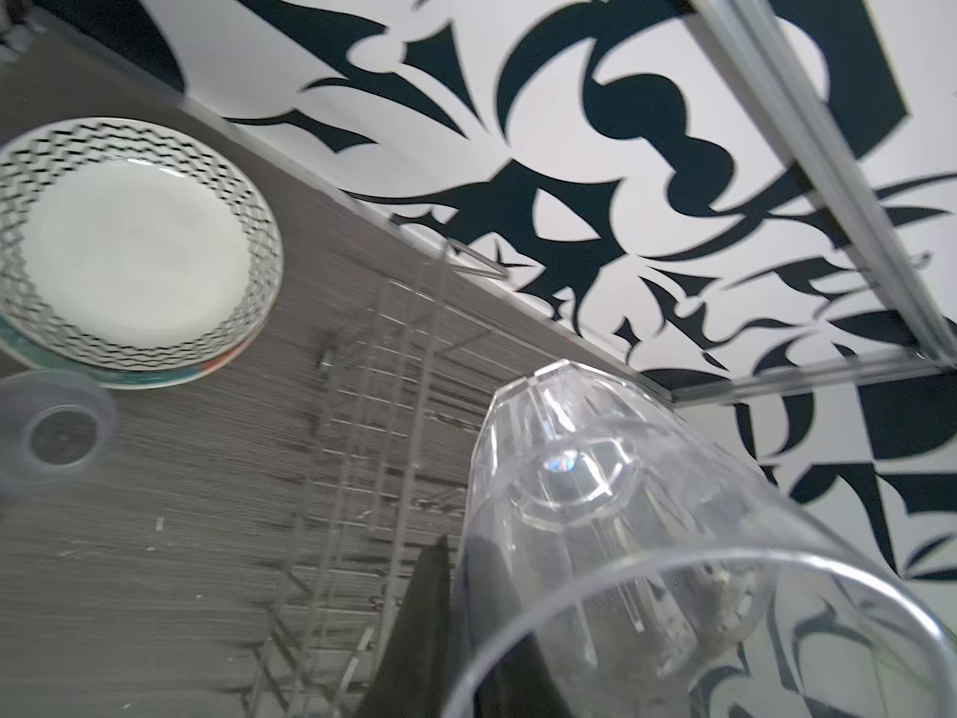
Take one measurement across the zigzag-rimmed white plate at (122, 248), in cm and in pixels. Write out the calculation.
Real span ≈ 19.8 cm
Edge pixels: (122, 119), (122, 370)
Span in the image = 370 − 119 = 251 px
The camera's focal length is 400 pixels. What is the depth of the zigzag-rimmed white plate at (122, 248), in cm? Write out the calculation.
Depth = focal length × real span / span in the image = 400 × 19.8 / 251 = 31.6 cm
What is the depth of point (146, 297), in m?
0.354
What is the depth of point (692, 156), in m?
0.440
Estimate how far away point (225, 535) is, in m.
0.365
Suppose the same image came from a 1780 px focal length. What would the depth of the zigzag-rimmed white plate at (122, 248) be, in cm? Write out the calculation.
Depth = focal length × real span / span in the image = 1780 × 19.8 / 251 = 140.4 cm
